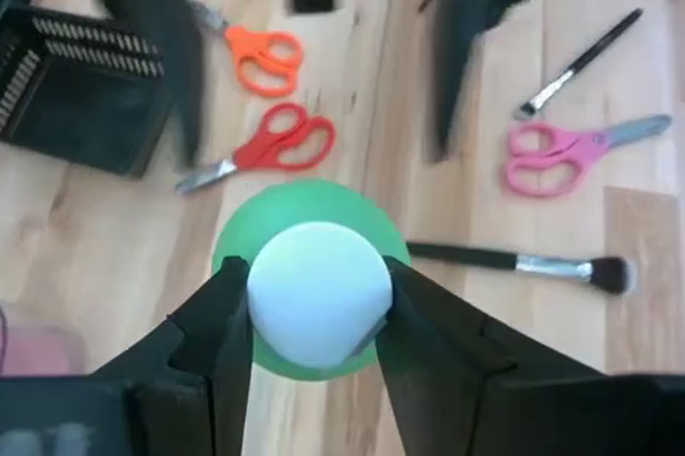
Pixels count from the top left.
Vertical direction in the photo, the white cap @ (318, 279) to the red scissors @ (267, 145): up.
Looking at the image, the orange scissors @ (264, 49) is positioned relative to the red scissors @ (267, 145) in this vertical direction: up.
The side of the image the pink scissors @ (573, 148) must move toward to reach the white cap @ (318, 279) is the left.
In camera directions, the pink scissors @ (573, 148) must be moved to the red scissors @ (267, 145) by 0.220 m to the left, 0.004 m up and 0.024 m forward.
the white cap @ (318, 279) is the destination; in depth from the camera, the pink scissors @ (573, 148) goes closer
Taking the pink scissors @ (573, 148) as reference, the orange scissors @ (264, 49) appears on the left side in the photo.
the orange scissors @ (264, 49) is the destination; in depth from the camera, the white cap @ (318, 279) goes farther
